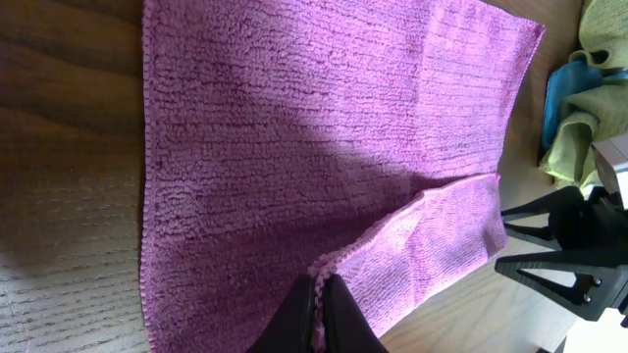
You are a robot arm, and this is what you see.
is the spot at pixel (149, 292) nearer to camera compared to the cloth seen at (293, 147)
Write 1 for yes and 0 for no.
1
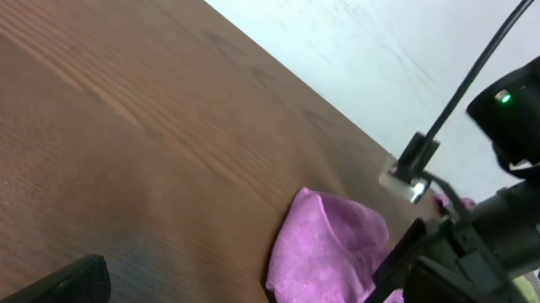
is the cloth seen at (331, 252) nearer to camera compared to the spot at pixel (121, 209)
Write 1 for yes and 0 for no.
0
